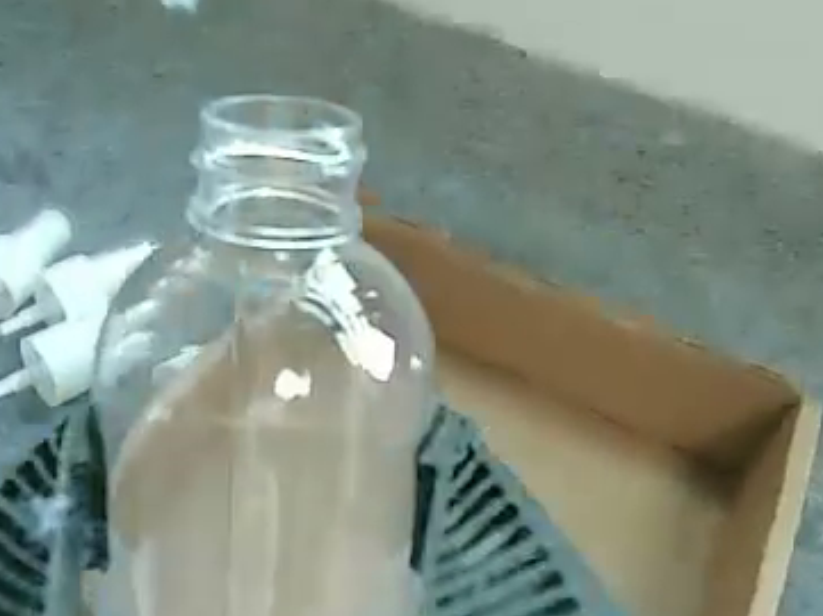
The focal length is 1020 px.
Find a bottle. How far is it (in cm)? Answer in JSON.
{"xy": [263, 366], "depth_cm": 10.9}
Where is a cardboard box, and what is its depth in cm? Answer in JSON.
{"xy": [664, 448], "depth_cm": 31.6}
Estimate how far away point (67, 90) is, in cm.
43.6
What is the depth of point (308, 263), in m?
0.110
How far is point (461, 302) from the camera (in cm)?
32.8
